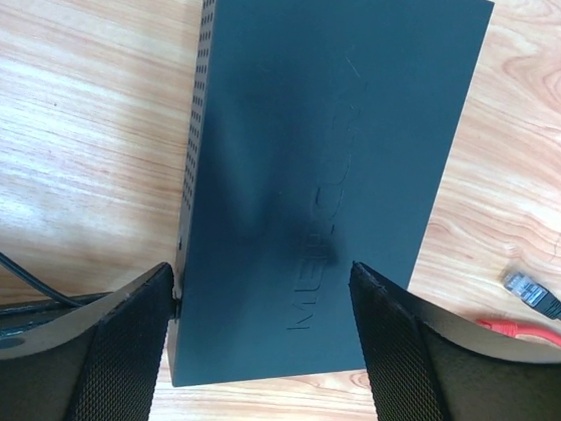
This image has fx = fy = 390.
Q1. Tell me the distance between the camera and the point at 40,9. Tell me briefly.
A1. 12.4 centimetres.

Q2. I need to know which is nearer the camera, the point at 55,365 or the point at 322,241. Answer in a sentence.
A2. The point at 55,365 is closest.

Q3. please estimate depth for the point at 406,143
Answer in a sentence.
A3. The depth is 14.6 centimetres.

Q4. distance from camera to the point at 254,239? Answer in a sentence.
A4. I'd estimate 13.9 centimetres.

